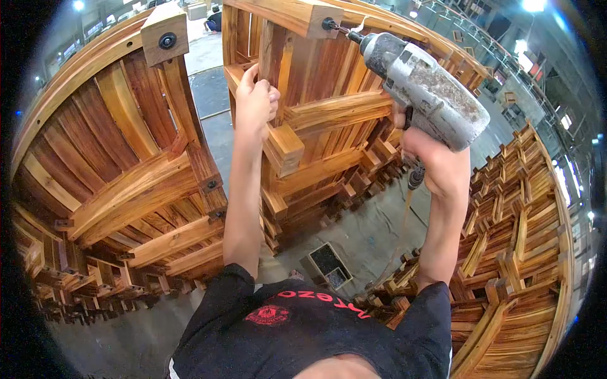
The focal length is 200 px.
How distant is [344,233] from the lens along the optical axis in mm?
1566

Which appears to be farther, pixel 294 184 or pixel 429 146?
pixel 294 184

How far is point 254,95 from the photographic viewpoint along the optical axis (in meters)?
0.252

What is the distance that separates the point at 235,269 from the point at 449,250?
0.378 metres

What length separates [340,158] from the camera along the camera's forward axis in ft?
2.608

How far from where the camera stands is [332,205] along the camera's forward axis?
4.521ft

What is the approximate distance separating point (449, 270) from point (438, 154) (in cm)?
26.2

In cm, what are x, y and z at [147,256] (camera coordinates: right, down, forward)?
(-52.9, 23.7, 43.7)

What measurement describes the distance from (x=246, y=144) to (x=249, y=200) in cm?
9.0

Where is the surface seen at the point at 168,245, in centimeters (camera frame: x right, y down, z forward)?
(-45.4, 19.9, 48.5)

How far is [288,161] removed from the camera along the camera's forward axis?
38.4 cm

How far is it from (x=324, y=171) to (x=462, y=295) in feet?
2.957

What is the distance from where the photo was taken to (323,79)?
404 mm

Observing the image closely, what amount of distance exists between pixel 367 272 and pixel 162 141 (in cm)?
153.6

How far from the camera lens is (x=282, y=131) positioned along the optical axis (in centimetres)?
38.3

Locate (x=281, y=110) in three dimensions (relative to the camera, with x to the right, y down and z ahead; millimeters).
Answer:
(-53, -143, 353)

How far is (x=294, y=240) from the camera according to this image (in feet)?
4.609

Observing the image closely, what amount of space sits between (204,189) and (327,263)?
4.244ft

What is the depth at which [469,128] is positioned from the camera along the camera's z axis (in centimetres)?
9.9
